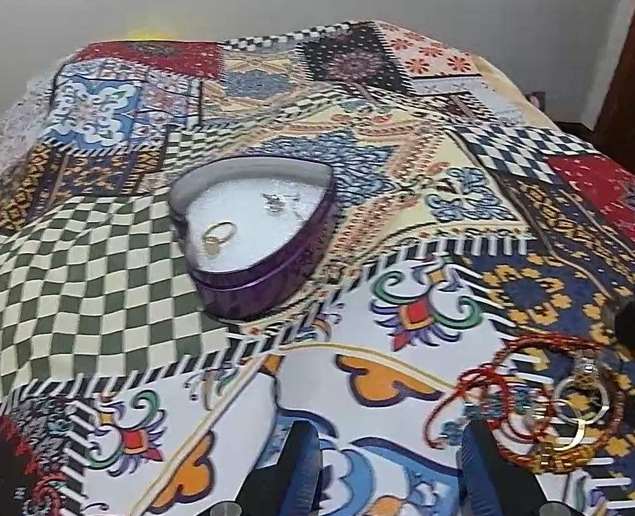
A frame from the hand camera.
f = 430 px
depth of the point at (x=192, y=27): 46.4 inches
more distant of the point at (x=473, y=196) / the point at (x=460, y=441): the point at (x=473, y=196)
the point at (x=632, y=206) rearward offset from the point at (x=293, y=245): 2.4 inches
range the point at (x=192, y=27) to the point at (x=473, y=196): 50.7 inches
